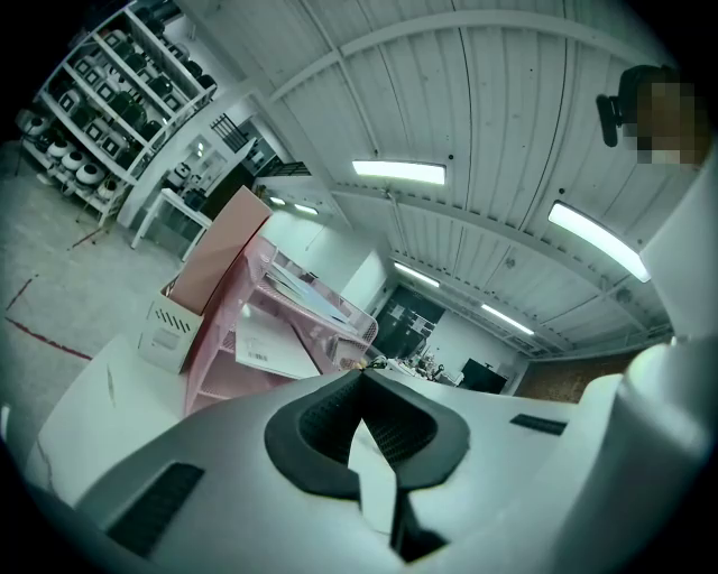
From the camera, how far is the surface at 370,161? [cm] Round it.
175 cm
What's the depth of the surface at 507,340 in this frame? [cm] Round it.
336 cm
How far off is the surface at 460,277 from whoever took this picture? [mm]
3420 mm
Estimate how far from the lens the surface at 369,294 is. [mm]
4551 mm
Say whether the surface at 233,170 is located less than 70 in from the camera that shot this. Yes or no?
no
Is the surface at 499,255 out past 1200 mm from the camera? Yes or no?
yes
